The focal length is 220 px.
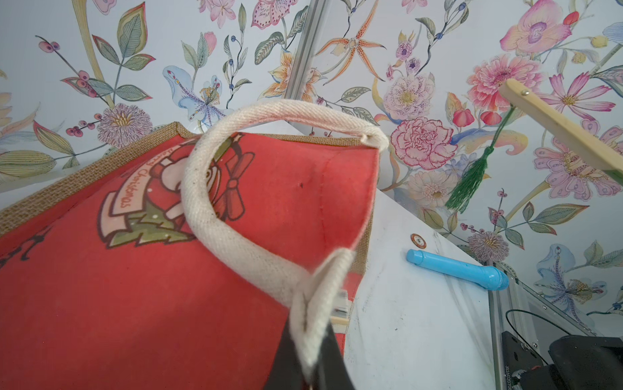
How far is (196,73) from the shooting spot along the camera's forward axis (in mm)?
476

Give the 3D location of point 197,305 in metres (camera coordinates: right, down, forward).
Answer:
(-0.057, 0.051, 0.112)

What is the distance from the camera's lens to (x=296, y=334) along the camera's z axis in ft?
0.251

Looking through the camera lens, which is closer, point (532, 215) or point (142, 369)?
point (142, 369)

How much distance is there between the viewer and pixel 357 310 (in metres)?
0.366

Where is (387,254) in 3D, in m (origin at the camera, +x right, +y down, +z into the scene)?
(0.160, 0.118, 0.479)

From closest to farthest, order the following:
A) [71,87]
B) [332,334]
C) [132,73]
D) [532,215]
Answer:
[332,334], [71,87], [132,73], [532,215]

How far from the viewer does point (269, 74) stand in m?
0.634

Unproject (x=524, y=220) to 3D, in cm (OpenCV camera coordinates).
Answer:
(51.4, 5.6, 54.7)

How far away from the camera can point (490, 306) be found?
486 mm

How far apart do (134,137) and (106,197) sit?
382 millimetres

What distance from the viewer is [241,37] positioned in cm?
50.8

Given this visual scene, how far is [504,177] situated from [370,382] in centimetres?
52.0

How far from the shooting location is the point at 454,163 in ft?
1.900

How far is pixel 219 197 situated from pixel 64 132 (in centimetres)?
40.7

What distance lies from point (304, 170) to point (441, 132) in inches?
21.96

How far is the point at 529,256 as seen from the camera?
568 mm

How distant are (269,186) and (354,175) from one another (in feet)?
0.176

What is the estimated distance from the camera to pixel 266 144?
0.160 m

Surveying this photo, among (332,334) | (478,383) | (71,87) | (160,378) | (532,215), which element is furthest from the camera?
(532,215)

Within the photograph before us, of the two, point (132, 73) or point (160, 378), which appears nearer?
point (160, 378)

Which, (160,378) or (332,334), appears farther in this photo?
(160,378)

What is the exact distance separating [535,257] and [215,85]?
2.867 ft
